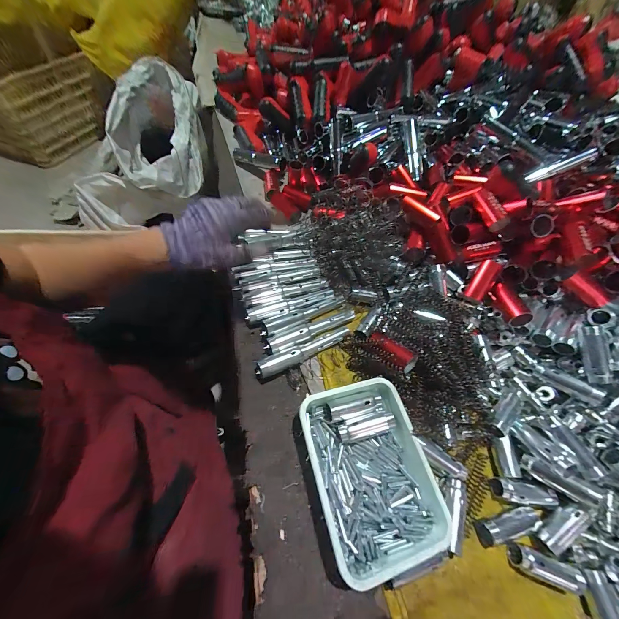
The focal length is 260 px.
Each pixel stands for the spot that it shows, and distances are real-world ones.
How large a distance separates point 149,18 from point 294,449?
4.361ft

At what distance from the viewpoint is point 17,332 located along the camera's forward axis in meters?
0.211

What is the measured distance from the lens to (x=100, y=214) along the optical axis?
30.87 inches

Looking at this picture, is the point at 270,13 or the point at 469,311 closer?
the point at 469,311

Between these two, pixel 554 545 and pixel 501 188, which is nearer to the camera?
pixel 554 545

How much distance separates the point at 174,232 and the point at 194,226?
0.072 feet

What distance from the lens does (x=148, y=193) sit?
2.632ft

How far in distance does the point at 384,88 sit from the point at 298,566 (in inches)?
33.08

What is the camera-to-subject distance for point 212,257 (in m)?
0.291

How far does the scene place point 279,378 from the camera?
0.360 metres

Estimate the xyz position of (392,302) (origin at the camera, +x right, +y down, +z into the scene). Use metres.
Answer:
(0.130, -0.011, 0.411)

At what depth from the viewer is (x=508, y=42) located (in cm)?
57.1

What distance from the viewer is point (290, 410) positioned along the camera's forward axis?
0.337 m

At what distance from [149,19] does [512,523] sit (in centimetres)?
150.7

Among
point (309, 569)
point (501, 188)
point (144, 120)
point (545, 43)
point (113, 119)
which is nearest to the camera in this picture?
point (309, 569)

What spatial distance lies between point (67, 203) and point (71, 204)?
13 mm

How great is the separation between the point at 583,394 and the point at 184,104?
1.099 metres

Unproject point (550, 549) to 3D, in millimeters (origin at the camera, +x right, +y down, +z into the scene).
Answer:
(267, 265, 292)

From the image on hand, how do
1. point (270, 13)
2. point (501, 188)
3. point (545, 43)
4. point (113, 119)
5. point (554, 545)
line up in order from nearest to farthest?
point (554, 545) → point (501, 188) → point (545, 43) → point (113, 119) → point (270, 13)

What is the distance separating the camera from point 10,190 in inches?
45.50

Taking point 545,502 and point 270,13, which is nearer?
point 545,502

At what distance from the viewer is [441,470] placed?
0.323 metres

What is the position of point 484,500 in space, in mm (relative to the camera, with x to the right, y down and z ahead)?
(211, 230, 319)
